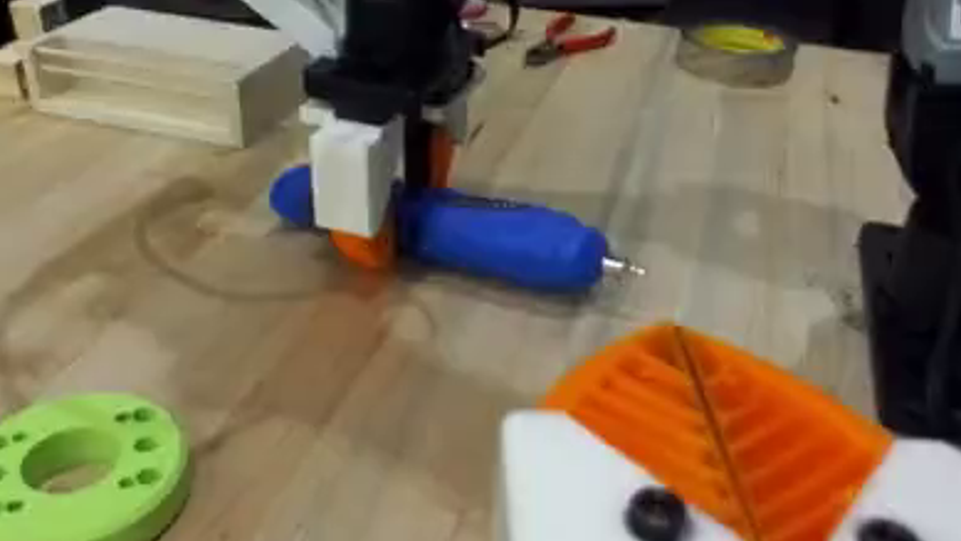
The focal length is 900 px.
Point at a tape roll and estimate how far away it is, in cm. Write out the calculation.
Position in the image: (739, 55)
Endpoints: (678, 46), (793, 63)
Span in the image = √((793 − 678)² + (63 − 46)²) = 116 px
Actual span ≈ 10.3 cm
Depth = focal length × actual span / span in the image = 900 × 10.3 / 116 = 79.9 cm
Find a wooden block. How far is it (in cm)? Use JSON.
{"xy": [146, 70], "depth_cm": 66.0}
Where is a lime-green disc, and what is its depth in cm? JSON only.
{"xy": [40, 527], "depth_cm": 33.0}
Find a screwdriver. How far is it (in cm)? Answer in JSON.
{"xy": [520, 243], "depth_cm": 48.5}
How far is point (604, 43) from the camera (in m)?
0.873
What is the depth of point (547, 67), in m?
0.816
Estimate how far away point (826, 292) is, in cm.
52.0
